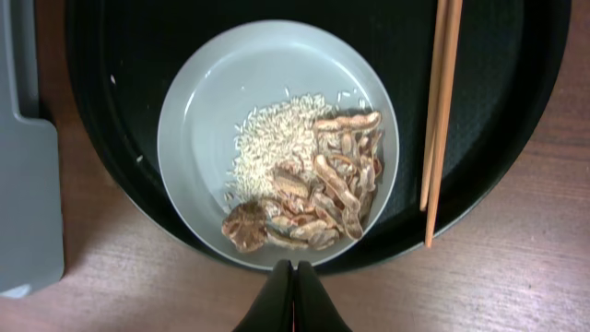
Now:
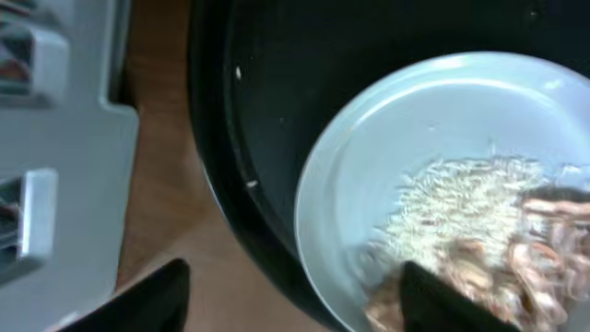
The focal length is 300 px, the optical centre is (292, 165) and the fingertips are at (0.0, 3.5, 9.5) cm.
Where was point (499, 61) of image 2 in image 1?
[270, 27]
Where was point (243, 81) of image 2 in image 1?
[118, 84]
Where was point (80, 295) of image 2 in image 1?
[30, 273]
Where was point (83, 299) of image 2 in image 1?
[33, 276]
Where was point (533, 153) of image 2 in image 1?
[315, 89]
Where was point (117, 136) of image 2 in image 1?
[38, 142]
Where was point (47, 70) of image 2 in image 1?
out of view
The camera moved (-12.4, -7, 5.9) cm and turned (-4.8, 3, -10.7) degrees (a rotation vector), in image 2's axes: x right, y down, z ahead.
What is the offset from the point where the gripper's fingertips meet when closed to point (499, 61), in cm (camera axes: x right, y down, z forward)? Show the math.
Match in image 1: (270, 27)
Lens distortion: small
With the camera's turn undone = (270, 27) rotated by (4.8, -3, 10.7) degrees = (283, -8)
Disparity in x = 283 - 499 = -216 px
Pixels from centre = 283 - 292 = -9 px
Depth = (focal length × move right - pixels from centre × move ahead) / disparity = (300 × (-12.4) - (-9) × 5.9) / (-216) = (-3720 - (-53.1)) / (-216) = -3666.9 / (-216) = 17.0 cm
Right of the camera ≈ 11.9 cm
Down from the camera ≈ -6.0 cm
Offset = (right, down, depth) - fingertips = (11.9, -6.0, 17.0) - (0.0, 3.5, 9.5) = (11.9, -9.5, 7.5) cm
Between the fingers? no
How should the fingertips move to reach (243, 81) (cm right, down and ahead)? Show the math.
Match in image 1: (118, 84)
Lens distortion: small
With the camera's turn undone = (118, 84) rotated by (4.8, -3, 10.7) degrees = (112, 19)
Disparity in x = 112 - 243 = -131 px
Pixels from centre = 112 - 292 = -180 px
Depth = (focal length × move right - pixels from centre × move ahead) / disparity = (300 × (-12.4) - (-180) × 5.9) / (-131) = (-3720 - (-1062)) / (-131) = -2658 / (-131) = 20.3 cm
Right of the camera = (x - centre x) × depth / focal length = (243 - 292) × 20.3 / 300 = -3.3 cm
Down from the camera = (y - centre y) × depth / focal length = (81 - 165) × 20.3 / 300 = -5.7 cm
Offset = (right, down, depth) - fingertips = (-3.3, -5.7, 20.3) - (0.0, 3.5, 9.5) = (-3.3, -9.2, 10.8) cm
Between the fingers? no
